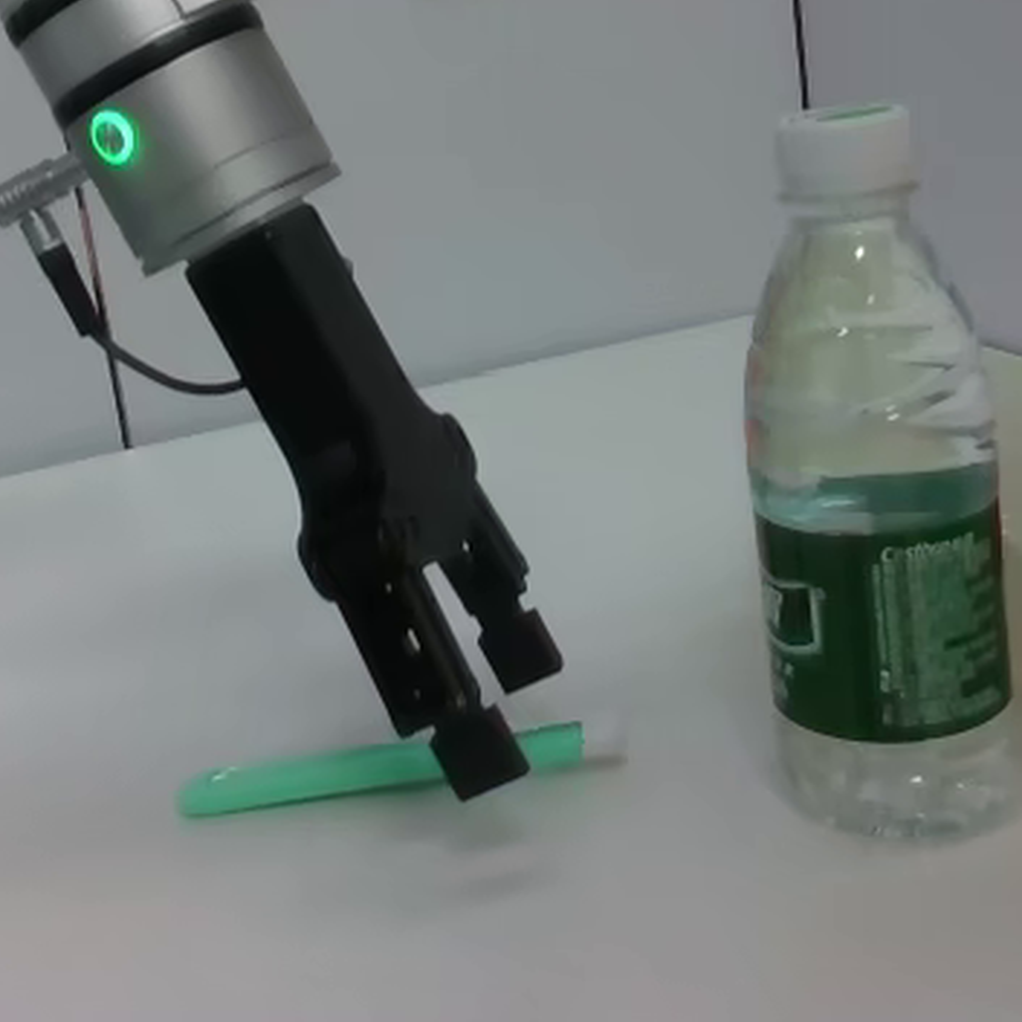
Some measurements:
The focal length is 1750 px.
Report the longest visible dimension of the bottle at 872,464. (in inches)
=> 7.0 inches end to end.
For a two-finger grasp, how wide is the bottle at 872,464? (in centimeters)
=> Somewhere near 5.8 centimeters.
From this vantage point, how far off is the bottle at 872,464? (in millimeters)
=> I'd say 410 millimeters.
